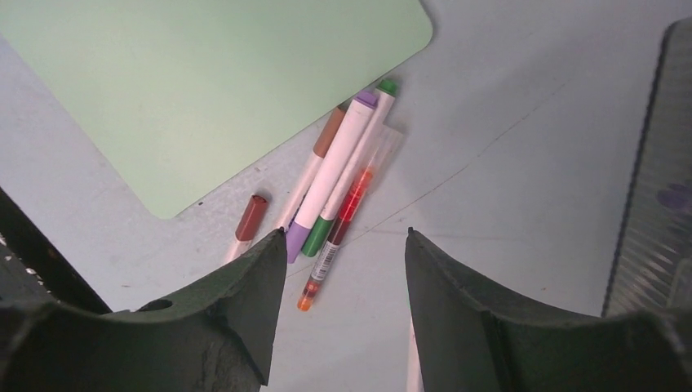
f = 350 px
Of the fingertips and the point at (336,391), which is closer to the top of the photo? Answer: the fingertips
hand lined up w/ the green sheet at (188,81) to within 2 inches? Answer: no
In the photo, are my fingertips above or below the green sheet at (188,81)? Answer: below
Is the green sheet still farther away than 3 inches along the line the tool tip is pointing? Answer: yes
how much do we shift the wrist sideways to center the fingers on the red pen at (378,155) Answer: right by 0.8 inches
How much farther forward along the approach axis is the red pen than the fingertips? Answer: 2.8 inches
